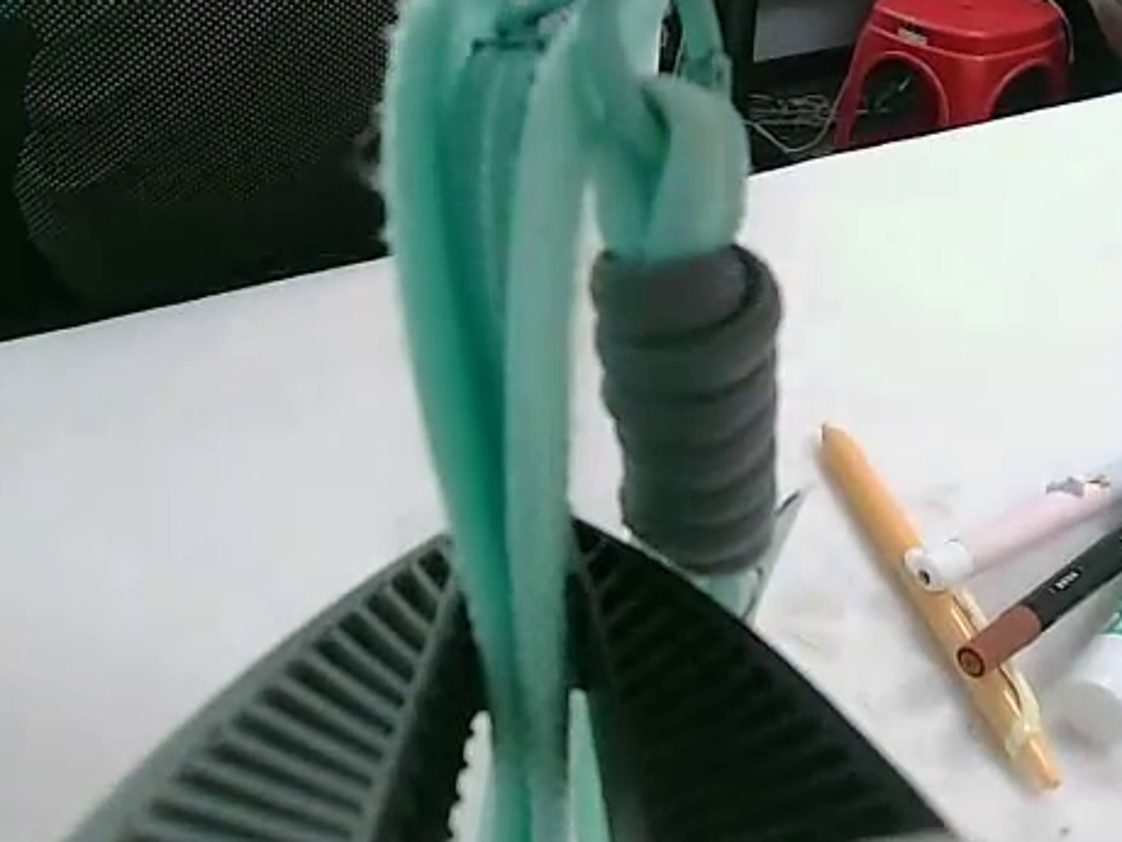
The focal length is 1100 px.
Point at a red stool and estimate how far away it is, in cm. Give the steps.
Location: (971, 37)
Endpoints: (849, 72), (1067, 31)
Apparent span = sqrt((1067 - 849)**2 + (72 - 31)**2) = 222 px
Real span ~ 36.6 cm
Depth = focal length * real span / apparent span = 1100 * 36.6 / 222 = 181.4 cm
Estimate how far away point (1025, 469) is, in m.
0.375
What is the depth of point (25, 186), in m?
0.637
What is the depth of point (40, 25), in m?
0.548
